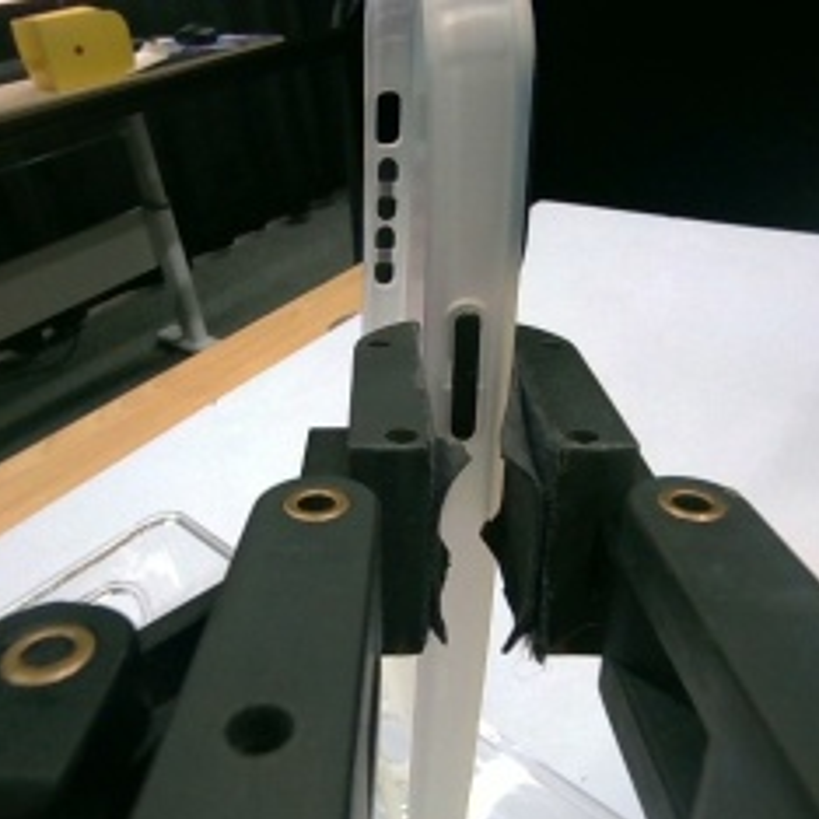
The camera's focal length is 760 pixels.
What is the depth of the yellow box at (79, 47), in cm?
121.5
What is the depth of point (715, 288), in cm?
52.8
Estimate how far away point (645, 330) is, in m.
0.49
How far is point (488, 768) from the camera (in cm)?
25.1
